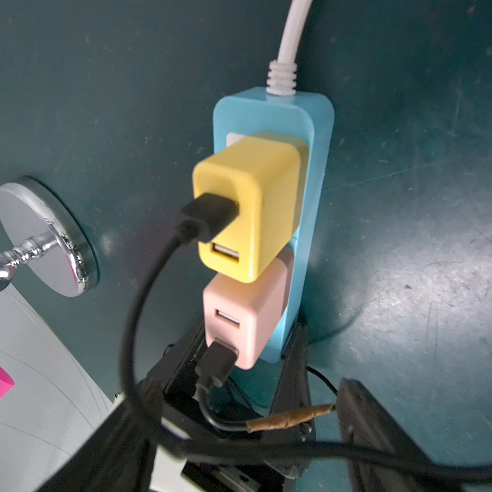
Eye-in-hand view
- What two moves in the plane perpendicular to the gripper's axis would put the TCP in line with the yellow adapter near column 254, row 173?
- 0.5 cm right, then 6.5 cm up
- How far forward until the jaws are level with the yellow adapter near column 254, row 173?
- 3.3 cm
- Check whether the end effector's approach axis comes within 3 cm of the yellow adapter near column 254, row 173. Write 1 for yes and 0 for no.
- 0
